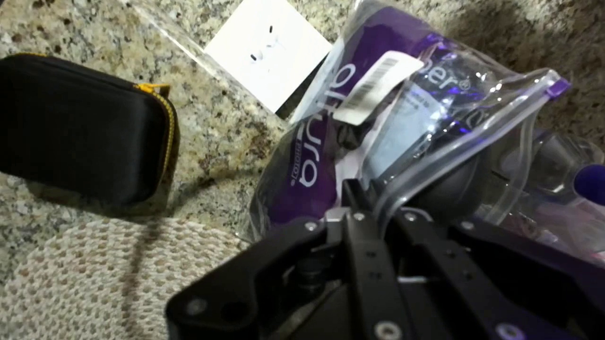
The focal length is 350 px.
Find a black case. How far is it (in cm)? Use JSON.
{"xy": [89, 122], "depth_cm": 26.0}
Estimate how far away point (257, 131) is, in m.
0.316
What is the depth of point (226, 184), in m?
0.329
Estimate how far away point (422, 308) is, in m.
0.086
